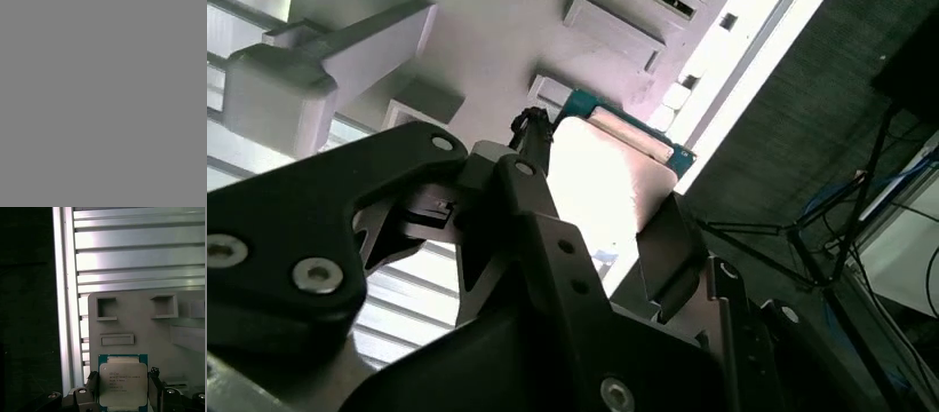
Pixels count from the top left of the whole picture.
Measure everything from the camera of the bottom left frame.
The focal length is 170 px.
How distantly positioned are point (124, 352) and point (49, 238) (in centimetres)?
113.6

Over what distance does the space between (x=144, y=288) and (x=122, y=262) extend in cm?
6.1

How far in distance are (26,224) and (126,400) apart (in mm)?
1364

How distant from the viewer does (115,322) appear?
0.294 meters

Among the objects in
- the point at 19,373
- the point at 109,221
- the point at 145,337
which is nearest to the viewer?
the point at 145,337

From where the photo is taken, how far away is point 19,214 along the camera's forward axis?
120.7 cm

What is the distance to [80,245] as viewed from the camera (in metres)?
0.310

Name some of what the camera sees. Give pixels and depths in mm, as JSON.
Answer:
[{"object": "cpu", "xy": [122, 382], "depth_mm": 146}, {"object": "grey plastic tray", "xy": [147, 335], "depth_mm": 290}]

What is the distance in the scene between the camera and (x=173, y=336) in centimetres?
28.0

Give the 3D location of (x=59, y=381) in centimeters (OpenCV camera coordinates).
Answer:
(-28.7, 48.2, 113.2)

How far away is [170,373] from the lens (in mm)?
284

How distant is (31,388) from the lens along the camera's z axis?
1.139 metres

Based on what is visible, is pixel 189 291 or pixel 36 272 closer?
pixel 189 291

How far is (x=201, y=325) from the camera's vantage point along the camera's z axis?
0.288 meters

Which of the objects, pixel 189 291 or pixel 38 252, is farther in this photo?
pixel 38 252

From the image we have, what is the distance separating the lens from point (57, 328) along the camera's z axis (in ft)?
3.785

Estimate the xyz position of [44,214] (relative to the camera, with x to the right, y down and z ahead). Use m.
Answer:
(-0.401, -0.660, 1.199)

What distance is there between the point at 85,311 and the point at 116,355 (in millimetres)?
153
